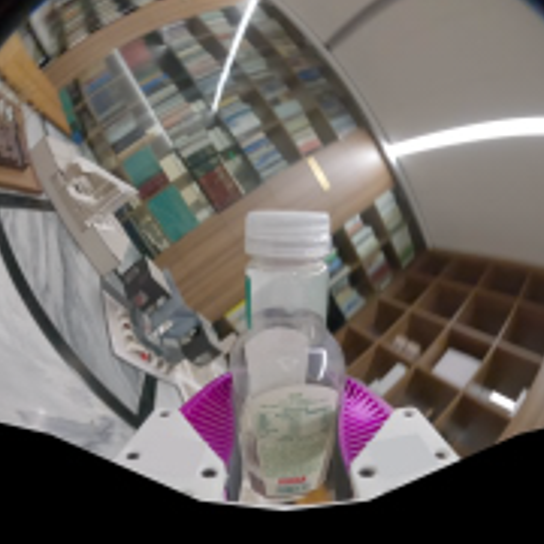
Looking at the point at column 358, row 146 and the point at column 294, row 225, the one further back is the point at column 358, row 146.
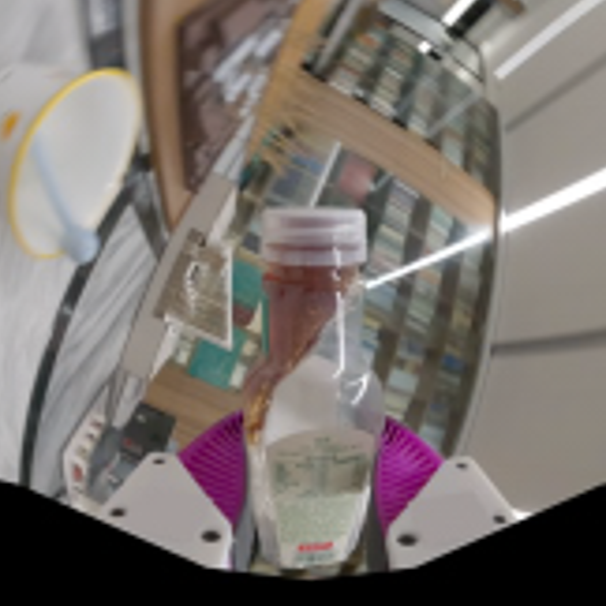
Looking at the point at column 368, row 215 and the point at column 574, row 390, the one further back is the point at column 368, row 215.
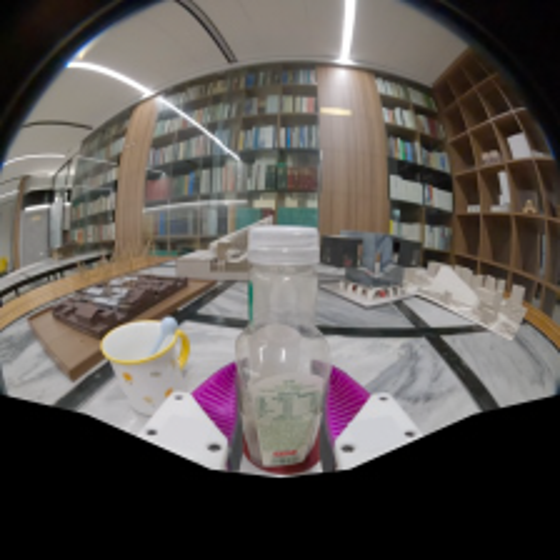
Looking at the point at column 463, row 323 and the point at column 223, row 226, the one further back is the point at column 223, row 226.
